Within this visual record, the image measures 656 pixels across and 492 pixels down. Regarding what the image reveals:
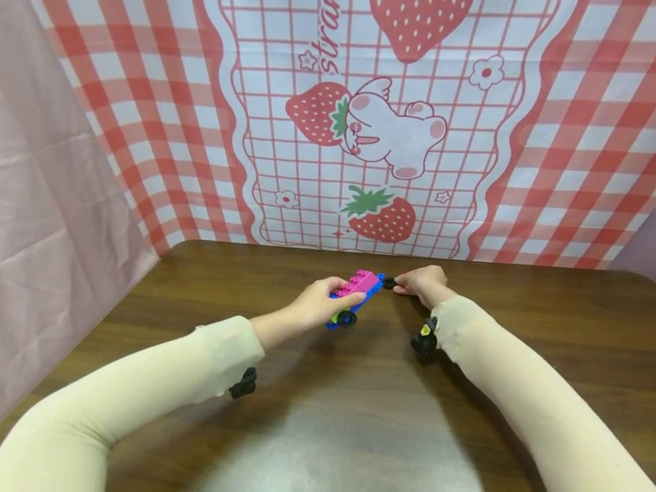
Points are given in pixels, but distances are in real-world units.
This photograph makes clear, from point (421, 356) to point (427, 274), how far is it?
0.143 meters

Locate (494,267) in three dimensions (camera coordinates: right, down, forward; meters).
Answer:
(0.350, 0.051, 0.699)

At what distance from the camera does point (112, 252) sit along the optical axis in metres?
0.607

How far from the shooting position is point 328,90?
49.3cm

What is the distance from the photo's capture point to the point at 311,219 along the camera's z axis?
26.87 inches

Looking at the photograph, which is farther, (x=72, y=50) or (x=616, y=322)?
(x=616, y=322)

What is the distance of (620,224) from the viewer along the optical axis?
1.986ft

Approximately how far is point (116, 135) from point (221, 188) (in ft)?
0.647

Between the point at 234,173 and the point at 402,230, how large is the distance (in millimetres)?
352

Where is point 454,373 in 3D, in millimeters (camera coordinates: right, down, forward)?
(184, 206, 485)

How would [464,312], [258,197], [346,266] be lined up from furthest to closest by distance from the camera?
[346,266] → [258,197] → [464,312]

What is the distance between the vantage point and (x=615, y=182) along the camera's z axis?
0.554m

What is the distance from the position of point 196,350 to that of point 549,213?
2.049ft

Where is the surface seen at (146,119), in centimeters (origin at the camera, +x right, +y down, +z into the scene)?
(-32.0, -24.6, 58.2)

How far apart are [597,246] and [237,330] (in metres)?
0.685

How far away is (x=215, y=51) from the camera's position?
47.7cm

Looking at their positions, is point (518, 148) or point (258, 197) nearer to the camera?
point (518, 148)

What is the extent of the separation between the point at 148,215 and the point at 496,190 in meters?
0.672

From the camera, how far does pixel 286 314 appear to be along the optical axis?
401 millimetres

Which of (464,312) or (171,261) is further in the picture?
(171,261)

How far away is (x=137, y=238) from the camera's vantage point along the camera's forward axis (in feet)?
2.172

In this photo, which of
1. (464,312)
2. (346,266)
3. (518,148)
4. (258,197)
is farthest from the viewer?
(346,266)

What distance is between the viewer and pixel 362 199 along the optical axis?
24.45 inches
